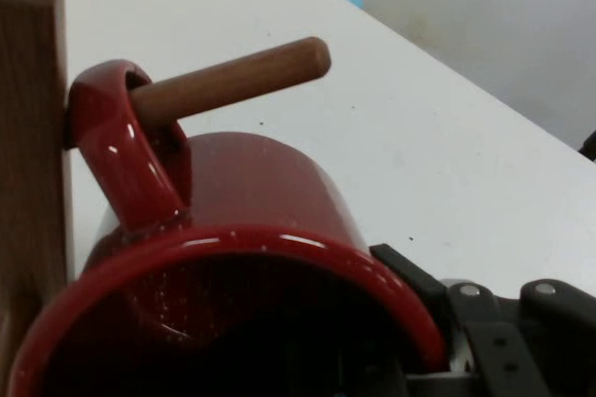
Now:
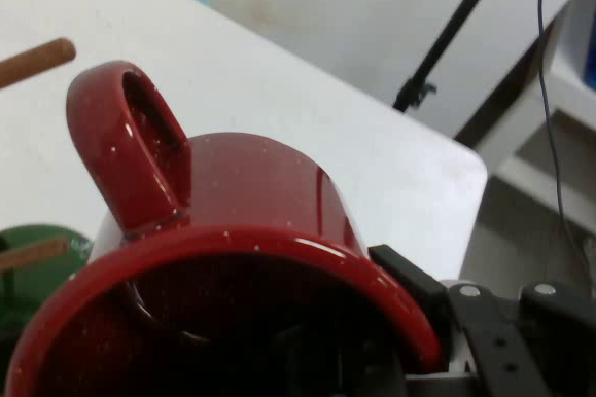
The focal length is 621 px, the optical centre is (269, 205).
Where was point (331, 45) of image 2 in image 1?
[494, 78]
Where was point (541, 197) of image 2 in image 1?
out of view
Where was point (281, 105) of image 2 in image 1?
[457, 145]
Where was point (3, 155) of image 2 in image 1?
hidden
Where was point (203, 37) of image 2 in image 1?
[371, 57]
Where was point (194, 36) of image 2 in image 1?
[360, 55]
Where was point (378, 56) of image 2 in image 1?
[549, 94]
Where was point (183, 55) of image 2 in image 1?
[347, 76]
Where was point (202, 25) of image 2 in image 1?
[371, 43]
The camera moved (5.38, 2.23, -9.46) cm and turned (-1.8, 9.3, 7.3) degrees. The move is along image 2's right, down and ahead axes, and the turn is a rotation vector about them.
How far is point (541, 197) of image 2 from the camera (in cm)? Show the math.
Match in image 1: out of view, so can't triangulate
Depth ≈ 160.9 cm
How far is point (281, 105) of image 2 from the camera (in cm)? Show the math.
Match in image 1: (457, 145)
Lens distortion: small
With the camera's turn undone = (457, 145) rotated by (1.8, -9.3, -7.3) degrees = (342, 111)
Shift in x = 342 - 281 = 61 px
Pixels from centre = 342 - 269 = 73 px
Depth = (focal length · move right - pixels from centre · move ahead) / shift = (621 · 5.38 - 73 · (-9.46)) / 61 = (3340.98 - (-690.58)) / 61 = 4031.56 / 61 = 66.1 cm
